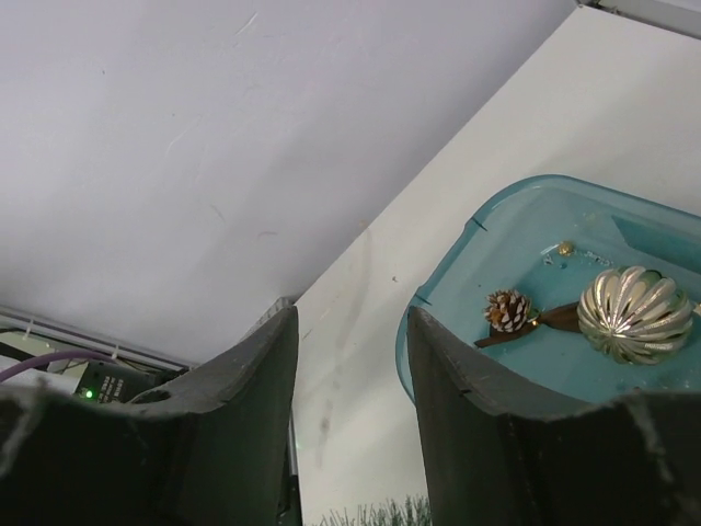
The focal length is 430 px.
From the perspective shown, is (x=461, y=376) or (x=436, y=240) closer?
(x=461, y=376)

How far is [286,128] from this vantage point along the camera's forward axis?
66.4 centimetres

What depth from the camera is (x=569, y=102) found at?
0.525 m

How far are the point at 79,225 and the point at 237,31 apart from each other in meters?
0.419

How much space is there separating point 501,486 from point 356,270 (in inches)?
26.44

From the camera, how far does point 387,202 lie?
78.8 centimetres

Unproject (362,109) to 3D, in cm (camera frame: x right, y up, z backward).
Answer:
(1.0, 24.2, -66.3)

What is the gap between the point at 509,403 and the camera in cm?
6.6

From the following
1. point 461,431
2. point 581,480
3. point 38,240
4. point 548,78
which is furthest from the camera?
point 38,240

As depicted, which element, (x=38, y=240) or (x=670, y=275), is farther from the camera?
(x=38, y=240)

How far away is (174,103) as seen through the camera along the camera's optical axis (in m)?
0.610

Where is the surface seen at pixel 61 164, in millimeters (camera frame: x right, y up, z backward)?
(-443, 152, -639)

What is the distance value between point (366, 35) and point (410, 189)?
237mm

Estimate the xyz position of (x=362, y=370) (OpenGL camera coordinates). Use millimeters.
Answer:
(10, -149, -608)

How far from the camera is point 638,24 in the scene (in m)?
0.495

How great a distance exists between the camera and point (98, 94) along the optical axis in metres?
0.585

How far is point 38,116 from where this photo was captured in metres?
0.589

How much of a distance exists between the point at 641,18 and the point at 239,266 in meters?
0.717

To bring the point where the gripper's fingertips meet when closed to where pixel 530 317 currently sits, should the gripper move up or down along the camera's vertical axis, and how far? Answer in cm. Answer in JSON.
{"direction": "down", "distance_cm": 3.5}

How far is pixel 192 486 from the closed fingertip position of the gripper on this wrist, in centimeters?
9.5

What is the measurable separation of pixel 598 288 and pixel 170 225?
2.178ft

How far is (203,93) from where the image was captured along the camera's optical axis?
609 millimetres

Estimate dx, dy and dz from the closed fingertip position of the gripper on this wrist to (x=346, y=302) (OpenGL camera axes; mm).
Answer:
(-13, -45, -559)

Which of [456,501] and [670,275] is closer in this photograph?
[456,501]

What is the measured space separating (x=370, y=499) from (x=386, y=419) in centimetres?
9.2

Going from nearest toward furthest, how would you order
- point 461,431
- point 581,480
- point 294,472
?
point 581,480, point 461,431, point 294,472

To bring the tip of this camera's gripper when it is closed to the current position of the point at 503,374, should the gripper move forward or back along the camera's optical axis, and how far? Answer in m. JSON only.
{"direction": "back", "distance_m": 0.064}
